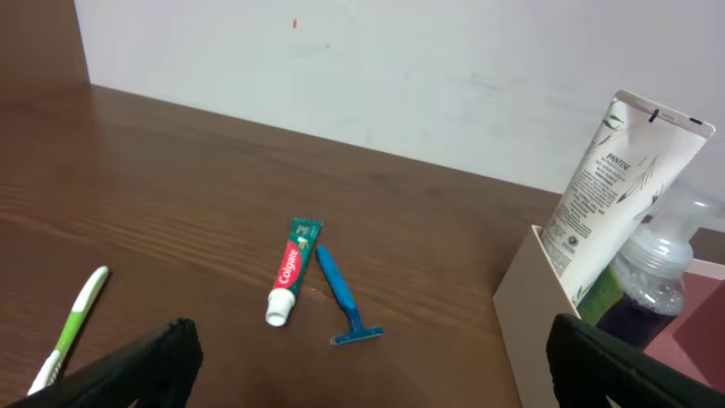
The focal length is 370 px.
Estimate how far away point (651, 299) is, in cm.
25.0
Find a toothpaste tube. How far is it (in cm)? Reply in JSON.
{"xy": [306, 227], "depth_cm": 38.8}
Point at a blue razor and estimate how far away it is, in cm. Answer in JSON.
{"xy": [358, 333], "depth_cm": 29.2}
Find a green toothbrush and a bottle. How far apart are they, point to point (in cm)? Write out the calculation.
Green toothbrush: pixel (88, 292), depth ≈ 27.4 cm
Bottle: pixel (632, 304), depth ≈ 25.6 cm
Offset in the image plane ≈ 39.6 cm
Depth offset = 27.4 - 25.6 = 1.8 cm
Total distance = √(offset in the image plane² + depth offset²) = √(39.6² + 1.8²) = 39.6 cm
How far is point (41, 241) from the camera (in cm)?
31.8
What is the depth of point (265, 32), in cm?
55.2
